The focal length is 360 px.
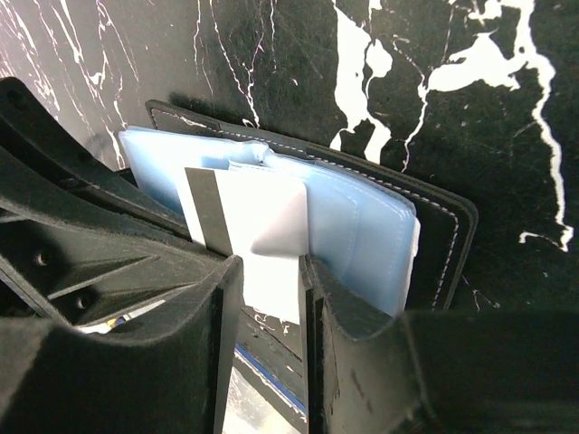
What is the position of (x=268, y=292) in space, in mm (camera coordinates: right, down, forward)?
(-10, 35, 171)

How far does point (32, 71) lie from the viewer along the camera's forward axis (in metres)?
0.31

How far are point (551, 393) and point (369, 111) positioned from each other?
8.4cm

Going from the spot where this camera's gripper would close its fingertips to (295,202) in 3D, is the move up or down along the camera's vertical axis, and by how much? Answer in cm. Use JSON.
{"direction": "up", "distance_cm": 2.3}

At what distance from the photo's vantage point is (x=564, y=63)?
66 mm

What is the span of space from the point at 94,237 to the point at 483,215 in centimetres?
13.8

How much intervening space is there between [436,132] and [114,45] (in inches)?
6.83

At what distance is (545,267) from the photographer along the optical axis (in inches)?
3.47

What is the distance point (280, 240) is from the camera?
0.14 m

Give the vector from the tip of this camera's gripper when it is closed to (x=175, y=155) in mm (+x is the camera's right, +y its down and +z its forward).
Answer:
(-40, -44, 0)

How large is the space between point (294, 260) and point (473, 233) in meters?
0.07

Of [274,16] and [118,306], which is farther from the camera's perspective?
[118,306]

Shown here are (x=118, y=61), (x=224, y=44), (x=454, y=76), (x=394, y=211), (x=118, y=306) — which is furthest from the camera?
(x=118, y=61)

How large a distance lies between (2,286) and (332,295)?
0.15 m

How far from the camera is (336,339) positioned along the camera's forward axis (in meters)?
0.06

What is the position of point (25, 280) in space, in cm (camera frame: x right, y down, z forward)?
(-10.7, 2.4, 14.2)

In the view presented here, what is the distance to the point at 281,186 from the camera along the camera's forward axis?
128 millimetres

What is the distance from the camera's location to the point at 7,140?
134 millimetres

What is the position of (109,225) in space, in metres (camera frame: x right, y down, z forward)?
(-0.072, 0.002, 0.142)

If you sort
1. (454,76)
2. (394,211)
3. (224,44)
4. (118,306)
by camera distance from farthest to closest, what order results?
(118,306), (224,44), (394,211), (454,76)

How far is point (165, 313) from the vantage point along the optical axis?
8.3 centimetres

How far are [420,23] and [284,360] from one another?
0.23m

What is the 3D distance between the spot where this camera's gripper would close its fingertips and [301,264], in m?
0.02

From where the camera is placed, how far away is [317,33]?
0.10 m

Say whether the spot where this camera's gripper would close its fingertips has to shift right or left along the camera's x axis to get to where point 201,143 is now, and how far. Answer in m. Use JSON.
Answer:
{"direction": "left", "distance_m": 0.027}

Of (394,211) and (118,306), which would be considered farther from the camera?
(118,306)

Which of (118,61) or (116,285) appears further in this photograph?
(118,61)
